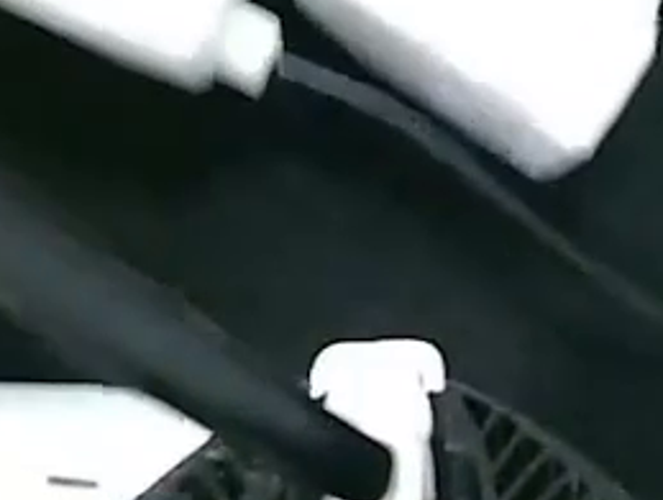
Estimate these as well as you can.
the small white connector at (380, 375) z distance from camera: 133 millimeters.
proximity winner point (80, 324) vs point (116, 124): Point (80, 324).
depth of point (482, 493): 113 millimeters.
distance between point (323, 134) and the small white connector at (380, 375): 55 millimeters.
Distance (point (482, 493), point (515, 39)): 67 millimeters.
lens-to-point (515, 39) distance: 154 millimeters.
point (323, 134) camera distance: 178 millimeters.
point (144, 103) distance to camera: 178 millimeters.
